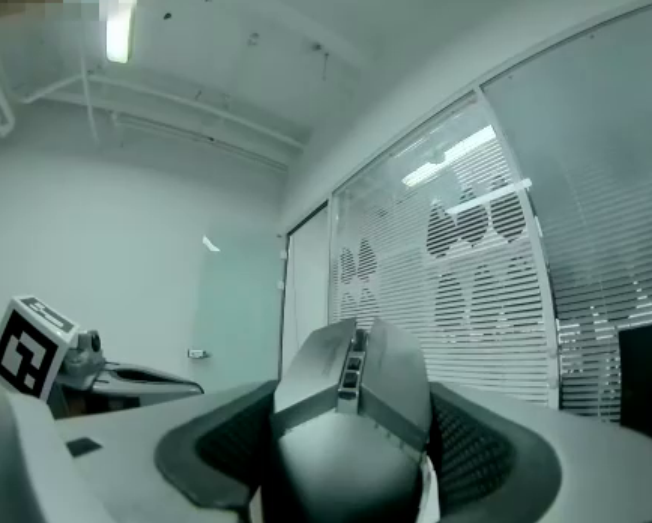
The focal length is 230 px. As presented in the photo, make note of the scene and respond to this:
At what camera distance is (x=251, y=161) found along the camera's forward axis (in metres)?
2.531

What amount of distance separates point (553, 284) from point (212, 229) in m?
2.464

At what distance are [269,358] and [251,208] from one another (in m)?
1.527

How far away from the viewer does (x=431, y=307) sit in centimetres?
88.4

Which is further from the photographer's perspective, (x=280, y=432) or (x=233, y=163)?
(x=233, y=163)

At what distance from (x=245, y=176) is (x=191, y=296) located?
1401mm

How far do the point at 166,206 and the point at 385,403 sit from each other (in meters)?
2.532

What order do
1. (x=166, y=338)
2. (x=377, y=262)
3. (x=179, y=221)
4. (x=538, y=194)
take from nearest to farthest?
(x=538, y=194) < (x=377, y=262) < (x=166, y=338) < (x=179, y=221)

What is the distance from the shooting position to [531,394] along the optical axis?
471 millimetres

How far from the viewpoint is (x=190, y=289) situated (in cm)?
191.1

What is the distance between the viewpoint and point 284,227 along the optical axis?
2.318 m

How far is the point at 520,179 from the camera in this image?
1.940 feet

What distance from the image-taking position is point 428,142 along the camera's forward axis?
100.2cm

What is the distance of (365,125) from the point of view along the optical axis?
144.5cm

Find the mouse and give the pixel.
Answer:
(335,480)

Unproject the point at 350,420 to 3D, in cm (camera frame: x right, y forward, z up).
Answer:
(0.7, 6.7, -5.4)

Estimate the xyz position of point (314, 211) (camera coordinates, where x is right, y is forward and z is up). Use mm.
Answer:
(-98, 1878, 418)

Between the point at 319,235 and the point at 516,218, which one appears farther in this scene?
the point at 319,235
